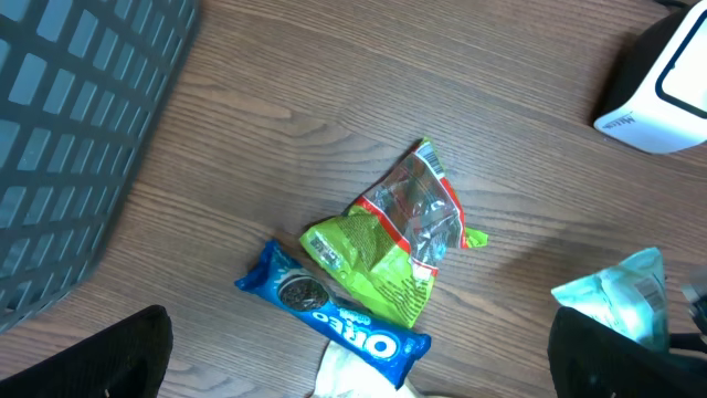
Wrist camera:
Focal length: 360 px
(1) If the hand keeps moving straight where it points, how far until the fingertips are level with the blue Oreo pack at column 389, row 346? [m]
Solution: 0.175 meters
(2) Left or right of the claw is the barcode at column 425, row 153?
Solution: right
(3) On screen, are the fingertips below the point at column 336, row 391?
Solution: no
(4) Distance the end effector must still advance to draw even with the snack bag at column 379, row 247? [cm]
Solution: 22.0 centimeters
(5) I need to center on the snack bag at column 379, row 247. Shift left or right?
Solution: right
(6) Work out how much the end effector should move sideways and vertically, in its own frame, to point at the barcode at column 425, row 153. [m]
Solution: right by 0.070 meters, down by 0.043 meters
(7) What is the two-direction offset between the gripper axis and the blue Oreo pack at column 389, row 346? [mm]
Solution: right by 33 millimeters, down by 204 millimeters
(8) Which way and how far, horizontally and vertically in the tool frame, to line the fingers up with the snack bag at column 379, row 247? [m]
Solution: right by 0.024 meters, down by 0.120 meters
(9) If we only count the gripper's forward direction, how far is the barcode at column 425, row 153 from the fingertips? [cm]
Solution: 27.1 centimeters
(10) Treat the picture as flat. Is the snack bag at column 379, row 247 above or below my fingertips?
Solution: above
